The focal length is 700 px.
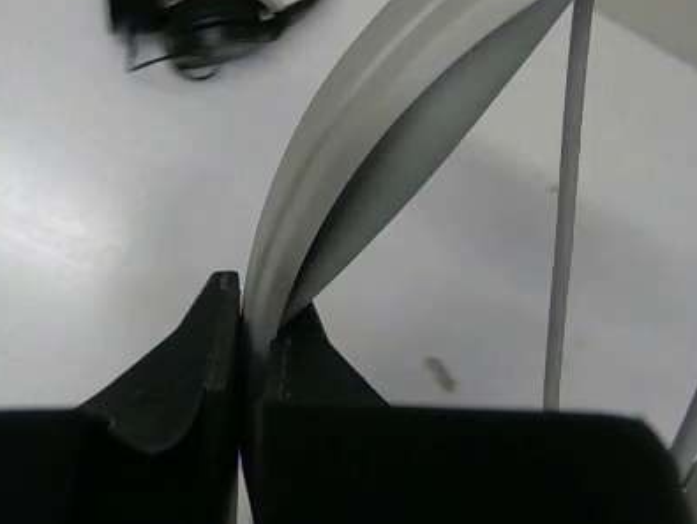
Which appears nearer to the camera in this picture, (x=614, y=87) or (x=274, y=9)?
(x=274, y=9)

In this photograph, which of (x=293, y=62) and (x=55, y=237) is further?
(x=293, y=62)

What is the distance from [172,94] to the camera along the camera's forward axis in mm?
459

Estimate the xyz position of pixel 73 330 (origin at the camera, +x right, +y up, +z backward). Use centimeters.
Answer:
(-18.1, -4.5, -44.5)

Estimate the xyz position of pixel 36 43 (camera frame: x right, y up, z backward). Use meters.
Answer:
(-0.206, 0.144, -0.433)

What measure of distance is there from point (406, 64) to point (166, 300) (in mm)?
394

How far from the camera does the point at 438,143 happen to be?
0.352 feet

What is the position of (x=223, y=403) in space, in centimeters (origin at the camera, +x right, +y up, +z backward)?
(-1.6, -1.7, -8.7)

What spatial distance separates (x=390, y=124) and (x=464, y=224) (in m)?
0.43

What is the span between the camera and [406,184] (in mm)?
111

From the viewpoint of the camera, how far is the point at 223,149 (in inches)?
18.50

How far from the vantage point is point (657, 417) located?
57.2cm

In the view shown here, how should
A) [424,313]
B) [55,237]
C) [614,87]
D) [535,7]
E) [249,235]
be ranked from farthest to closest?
[614,87], [424,313], [249,235], [55,237], [535,7]

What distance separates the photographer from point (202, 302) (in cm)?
12.5

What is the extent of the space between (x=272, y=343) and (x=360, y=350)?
0.40m

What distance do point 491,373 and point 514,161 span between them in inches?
6.29

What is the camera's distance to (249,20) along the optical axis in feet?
1.37

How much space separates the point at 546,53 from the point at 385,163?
48.0 cm

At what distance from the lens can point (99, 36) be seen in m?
0.44

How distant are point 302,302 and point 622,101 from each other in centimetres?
51.5

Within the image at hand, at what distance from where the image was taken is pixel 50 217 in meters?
0.44

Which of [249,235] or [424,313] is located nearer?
[249,235]

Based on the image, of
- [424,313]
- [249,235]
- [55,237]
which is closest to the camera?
[55,237]
